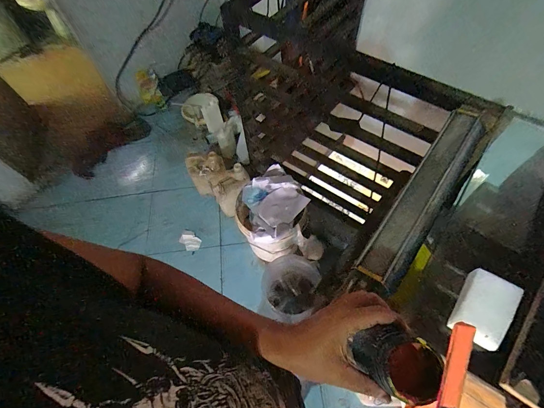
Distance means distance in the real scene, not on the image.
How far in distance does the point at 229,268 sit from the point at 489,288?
1251 mm

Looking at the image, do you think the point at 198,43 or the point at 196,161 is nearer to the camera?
the point at 196,161

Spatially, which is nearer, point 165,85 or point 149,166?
point 149,166

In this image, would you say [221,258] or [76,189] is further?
[76,189]

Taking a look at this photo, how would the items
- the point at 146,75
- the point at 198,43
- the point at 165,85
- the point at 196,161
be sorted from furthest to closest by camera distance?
the point at 165,85, the point at 146,75, the point at 198,43, the point at 196,161

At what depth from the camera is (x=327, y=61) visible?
1594 millimetres

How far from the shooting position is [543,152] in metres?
0.588

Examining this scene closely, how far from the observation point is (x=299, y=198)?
1245mm

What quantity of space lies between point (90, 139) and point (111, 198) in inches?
21.30

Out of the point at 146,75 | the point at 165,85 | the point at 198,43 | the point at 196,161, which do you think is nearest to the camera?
the point at 196,161

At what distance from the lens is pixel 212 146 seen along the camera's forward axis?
5.768 ft

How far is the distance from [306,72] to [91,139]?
1.517 metres

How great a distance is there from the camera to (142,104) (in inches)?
76.36

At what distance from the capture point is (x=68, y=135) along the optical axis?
1908mm

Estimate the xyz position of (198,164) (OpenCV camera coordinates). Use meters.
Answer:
(-0.356, -0.192, 1.443)

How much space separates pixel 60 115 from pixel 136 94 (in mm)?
492

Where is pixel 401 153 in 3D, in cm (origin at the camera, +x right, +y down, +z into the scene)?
(42.0, -16.4, 95.8)

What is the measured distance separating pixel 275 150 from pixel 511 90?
1309 millimetres

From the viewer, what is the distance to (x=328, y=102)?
4.805 ft

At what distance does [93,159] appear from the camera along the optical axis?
189.7cm

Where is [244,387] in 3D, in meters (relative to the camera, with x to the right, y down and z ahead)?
(-0.031, 0.205, 0.322)

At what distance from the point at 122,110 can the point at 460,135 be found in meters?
1.962

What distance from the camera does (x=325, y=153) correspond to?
1.148m
